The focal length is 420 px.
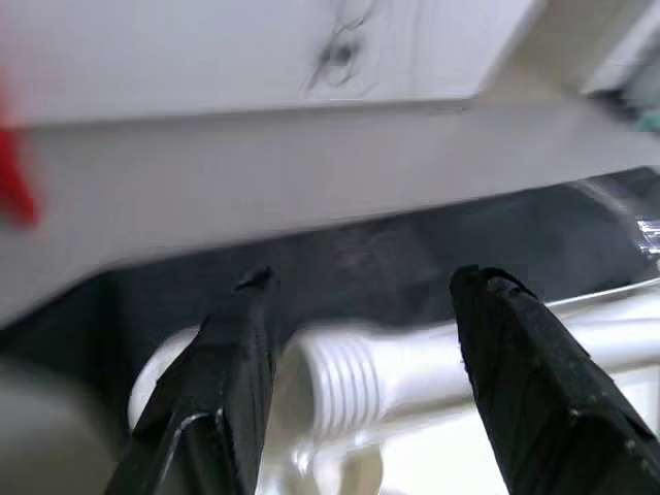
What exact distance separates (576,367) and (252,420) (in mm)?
52

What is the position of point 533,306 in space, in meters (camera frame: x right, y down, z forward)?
(0.037, 0.012, 0.078)

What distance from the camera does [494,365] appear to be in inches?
3.03

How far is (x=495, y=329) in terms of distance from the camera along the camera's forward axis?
0.259 feet

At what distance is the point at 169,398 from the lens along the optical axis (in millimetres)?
61

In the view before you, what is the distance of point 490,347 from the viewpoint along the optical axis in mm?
79

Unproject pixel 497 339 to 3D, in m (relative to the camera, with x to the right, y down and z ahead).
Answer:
(0.030, 0.018, 0.077)

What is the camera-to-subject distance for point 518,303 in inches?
3.11

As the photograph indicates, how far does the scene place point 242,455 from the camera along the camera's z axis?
0.07 meters

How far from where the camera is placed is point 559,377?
6.3 centimetres

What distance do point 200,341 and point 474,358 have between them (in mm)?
53

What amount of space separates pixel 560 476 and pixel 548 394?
12 millimetres

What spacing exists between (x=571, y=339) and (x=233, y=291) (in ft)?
0.21

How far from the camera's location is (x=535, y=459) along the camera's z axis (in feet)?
0.22

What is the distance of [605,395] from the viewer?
0.06m

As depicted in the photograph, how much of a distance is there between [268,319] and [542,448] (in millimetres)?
52

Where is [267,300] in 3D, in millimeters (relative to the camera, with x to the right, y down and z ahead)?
(-13, 12, 87)
